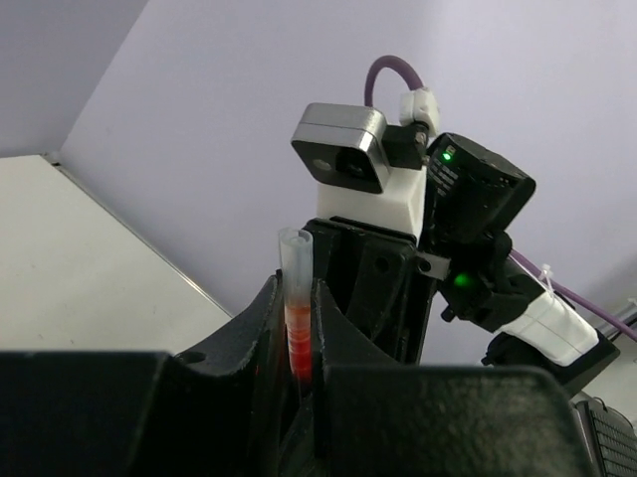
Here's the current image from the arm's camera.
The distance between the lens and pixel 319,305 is 11.3 cm.
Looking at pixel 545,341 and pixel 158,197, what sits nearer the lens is pixel 545,341.
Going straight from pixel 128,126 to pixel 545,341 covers 76.8 cm.
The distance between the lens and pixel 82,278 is 58.8 cm.
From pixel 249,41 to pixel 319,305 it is 68.9 cm.
